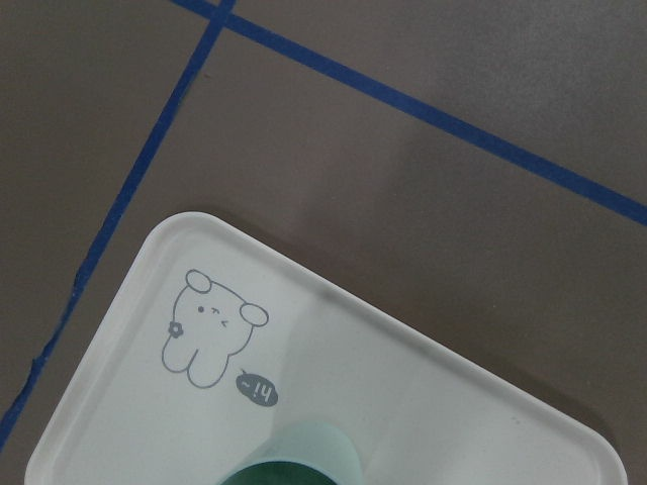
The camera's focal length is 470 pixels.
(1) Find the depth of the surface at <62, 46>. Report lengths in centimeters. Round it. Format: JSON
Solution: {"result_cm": 35}
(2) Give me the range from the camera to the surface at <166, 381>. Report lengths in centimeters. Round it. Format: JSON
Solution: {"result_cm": 32}
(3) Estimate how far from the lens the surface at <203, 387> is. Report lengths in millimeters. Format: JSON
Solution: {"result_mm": 315}
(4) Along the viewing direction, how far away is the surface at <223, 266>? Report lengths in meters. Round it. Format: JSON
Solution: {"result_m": 0.32}
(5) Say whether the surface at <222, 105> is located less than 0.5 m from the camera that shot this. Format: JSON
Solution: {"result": true}
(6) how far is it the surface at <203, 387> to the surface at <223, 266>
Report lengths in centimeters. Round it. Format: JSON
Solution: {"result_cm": 8}
